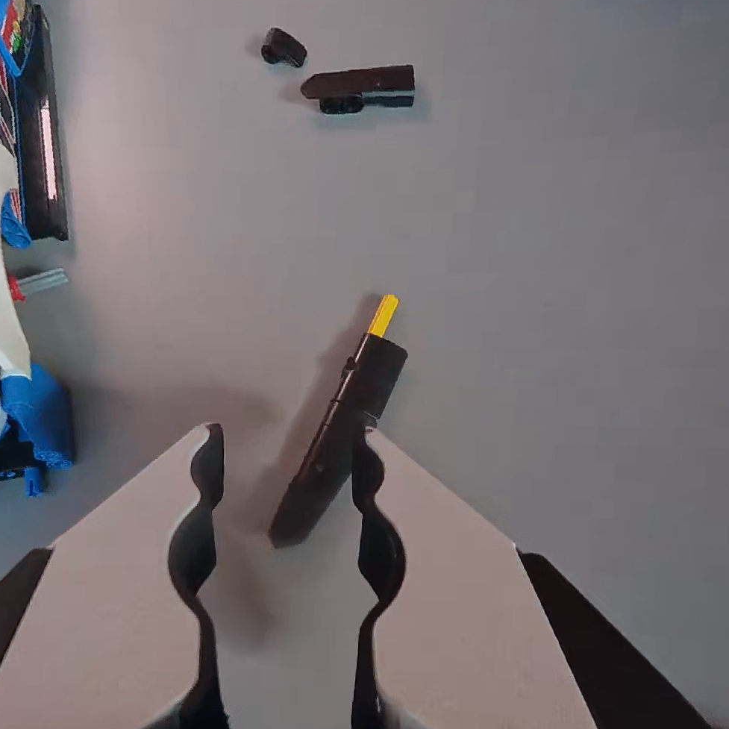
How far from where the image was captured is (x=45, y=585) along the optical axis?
77 mm

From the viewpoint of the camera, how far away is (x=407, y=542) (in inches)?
3.71

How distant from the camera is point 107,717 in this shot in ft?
0.193

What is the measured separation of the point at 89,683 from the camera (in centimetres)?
6.3

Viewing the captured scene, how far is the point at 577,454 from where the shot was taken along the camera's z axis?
0.181 metres

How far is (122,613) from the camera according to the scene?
7.4cm

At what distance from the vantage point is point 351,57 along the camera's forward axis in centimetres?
24.4

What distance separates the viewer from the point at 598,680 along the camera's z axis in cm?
7.2

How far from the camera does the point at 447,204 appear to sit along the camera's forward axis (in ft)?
0.714

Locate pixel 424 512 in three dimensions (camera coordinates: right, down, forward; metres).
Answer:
(0.010, 0.027, 0.103)

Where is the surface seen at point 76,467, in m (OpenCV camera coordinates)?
(-0.087, 0.032, 0.170)
